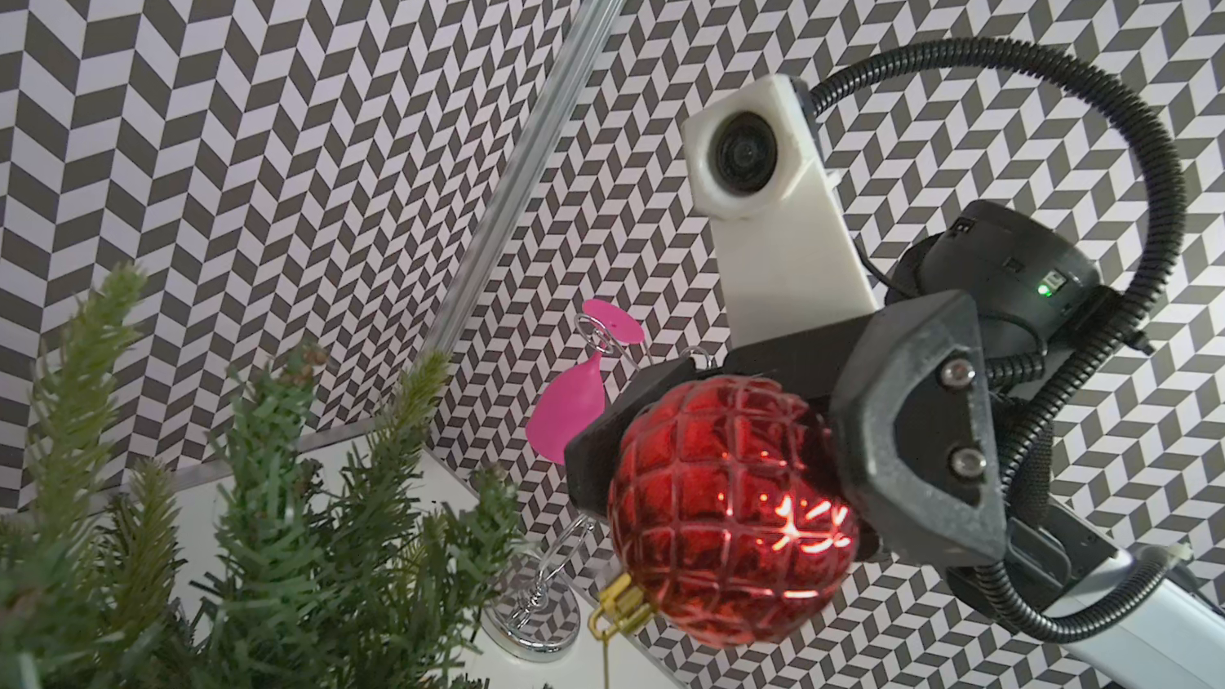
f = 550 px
How far away does the red bauble sit from the point where this was shot?
About 11.0 cm
I'd like to know the width of the red bauble.
About 4.6 cm
